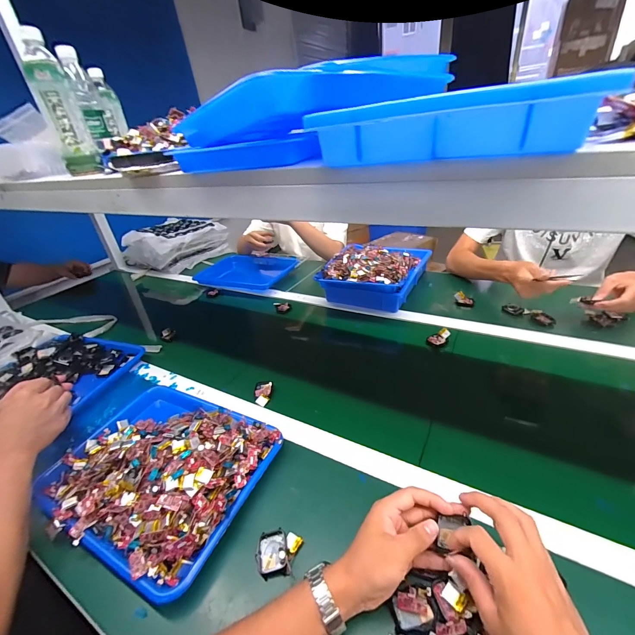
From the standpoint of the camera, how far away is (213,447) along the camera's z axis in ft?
1.61

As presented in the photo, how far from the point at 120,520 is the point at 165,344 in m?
0.46

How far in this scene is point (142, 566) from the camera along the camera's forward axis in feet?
1.20

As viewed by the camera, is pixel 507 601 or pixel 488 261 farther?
pixel 488 261

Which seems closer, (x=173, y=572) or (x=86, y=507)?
(x=173, y=572)

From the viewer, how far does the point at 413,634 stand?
0.32m

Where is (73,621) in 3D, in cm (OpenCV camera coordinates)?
(-33.3, 41.5, 42.7)

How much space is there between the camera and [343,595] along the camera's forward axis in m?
0.30

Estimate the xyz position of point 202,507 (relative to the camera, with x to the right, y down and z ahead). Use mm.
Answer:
(-150, 249, 411)

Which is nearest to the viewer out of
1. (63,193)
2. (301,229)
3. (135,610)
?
(135,610)

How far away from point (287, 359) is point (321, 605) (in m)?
1.11

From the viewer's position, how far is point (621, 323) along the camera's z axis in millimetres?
685

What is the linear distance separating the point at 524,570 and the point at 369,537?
0.451ft

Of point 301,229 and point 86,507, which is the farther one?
point 301,229

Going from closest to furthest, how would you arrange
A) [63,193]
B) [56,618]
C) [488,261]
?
[56,618] → [63,193] → [488,261]

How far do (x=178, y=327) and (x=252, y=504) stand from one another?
1.02 m

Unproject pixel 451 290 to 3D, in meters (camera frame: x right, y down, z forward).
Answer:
(0.386, -0.079, 0.903)

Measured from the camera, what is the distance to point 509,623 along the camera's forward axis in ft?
0.84

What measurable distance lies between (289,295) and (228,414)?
1.588 feet

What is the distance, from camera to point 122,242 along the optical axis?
1265 millimetres

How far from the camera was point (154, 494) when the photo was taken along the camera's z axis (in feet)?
1.38

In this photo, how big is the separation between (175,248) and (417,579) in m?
1.22

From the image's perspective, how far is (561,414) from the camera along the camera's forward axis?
3.129 feet
